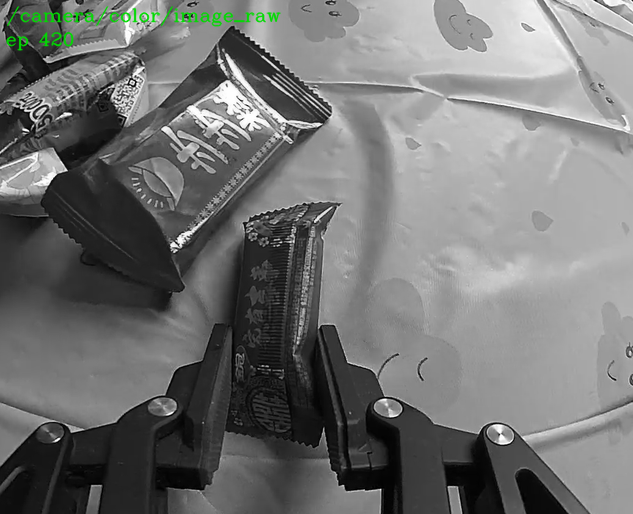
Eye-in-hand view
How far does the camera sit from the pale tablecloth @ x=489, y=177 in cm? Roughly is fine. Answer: About 16 cm from the camera.
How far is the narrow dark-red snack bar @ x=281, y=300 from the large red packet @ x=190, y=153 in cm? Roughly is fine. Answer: Best guess: 6 cm.
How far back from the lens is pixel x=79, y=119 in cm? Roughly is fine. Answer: Around 12 cm.
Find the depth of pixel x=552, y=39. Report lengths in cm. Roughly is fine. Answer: 22 cm, roughly.
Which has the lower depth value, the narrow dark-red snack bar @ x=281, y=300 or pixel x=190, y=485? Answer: Pixel x=190, y=485, by the look of it.
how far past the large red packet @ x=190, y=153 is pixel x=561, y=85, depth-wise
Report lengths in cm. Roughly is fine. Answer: Pixel x=561, y=85 sits 7 cm further back.
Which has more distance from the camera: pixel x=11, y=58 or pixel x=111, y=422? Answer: Farther: pixel x=11, y=58
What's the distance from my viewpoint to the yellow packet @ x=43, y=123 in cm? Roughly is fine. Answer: 11 cm or so.
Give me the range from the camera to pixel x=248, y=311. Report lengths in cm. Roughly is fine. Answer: 12 cm, roughly.
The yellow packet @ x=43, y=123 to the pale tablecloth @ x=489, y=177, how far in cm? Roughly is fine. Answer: Around 19 cm.
